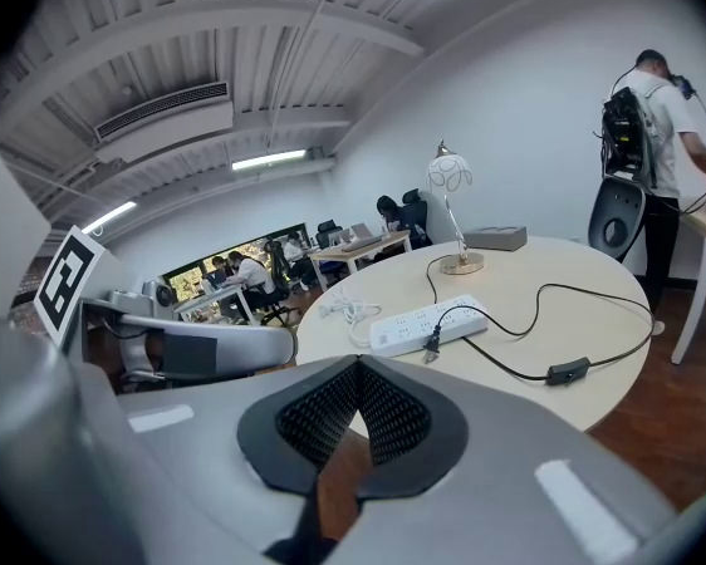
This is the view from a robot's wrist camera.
Q: Give the depth of the point at (420, 131) relative to the camera. I need it in feet. Roughly is fine.
A: 6 feet
Q: I want to know how far the point at (293, 136) is from the plug at (432, 350). I need it in feet. Roughly is fine.
A: 13 feet
Q: Tell me the distance from the camera to the strip at (430, 325). I need it in feet. Roughly is fine.
A: 1 foot
Q: How far off is the point at (470, 308) from whoever took this picture in feet? Roughly is fine.
A: 1 foot
Q: which of the point at (258, 291) and the plug at (432, 350) does the camera see from farther away
A: the point at (258, 291)
Q: Can you tell me whether the point at (413, 305) or the point at (211, 161) is closer to the camera?
A: the point at (413, 305)
Q: Of the point at (293, 136) and the point at (300, 123), which is a longer way from the camera?
A: the point at (293, 136)
Q: How much is the distance from the point at (211, 161) to the strip at (430, 325) in feet? Roughly is fine.
A: 13 feet
